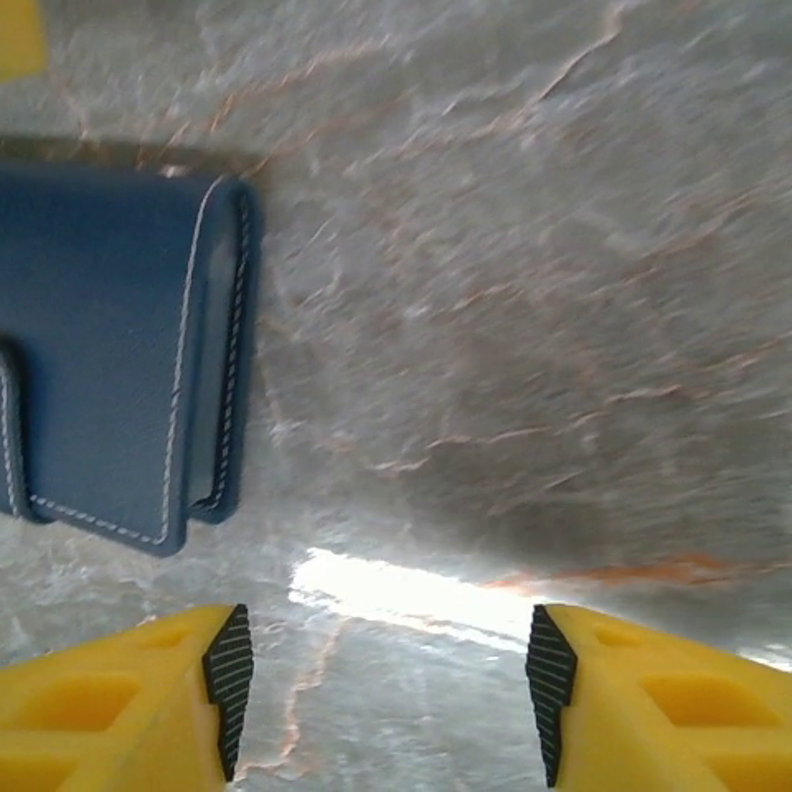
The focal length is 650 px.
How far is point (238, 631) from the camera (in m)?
0.088
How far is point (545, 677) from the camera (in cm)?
8.6
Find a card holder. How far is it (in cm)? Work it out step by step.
Position in the image: (55, 314)
Edges: (30, 521), (60, 164)
Size in the image = √((60 − 30)² + (521 − 164)²) = 358 px
True size ≈ 7.8 cm
Depth = focal length × true size / size in the image = 650 × 7.8 / 358 = 14.2 cm
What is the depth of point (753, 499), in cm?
10.8
